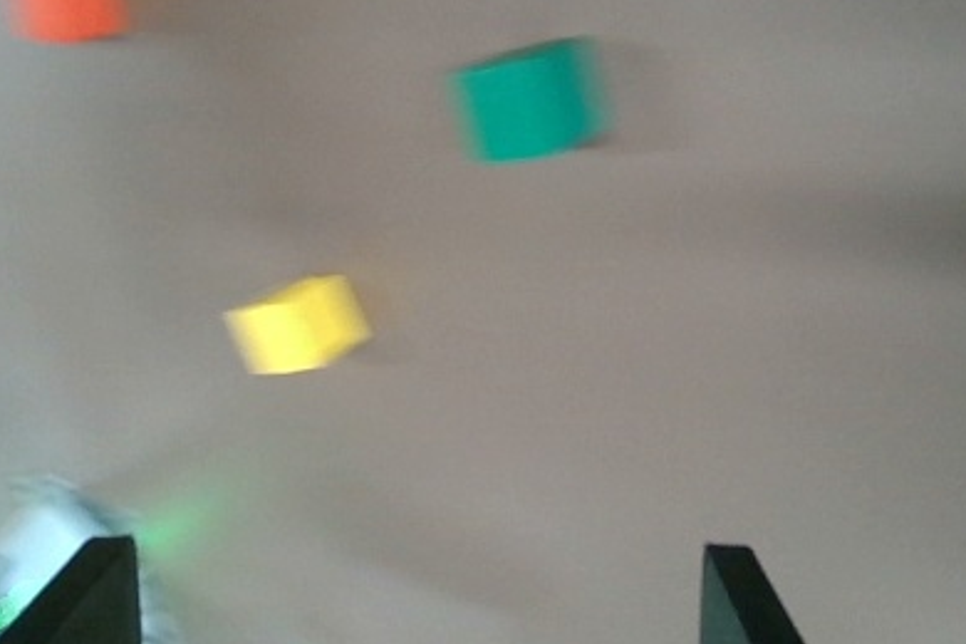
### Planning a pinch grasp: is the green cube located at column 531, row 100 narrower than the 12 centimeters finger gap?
Yes

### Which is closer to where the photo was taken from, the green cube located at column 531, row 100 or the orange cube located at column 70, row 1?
Going with the green cube.

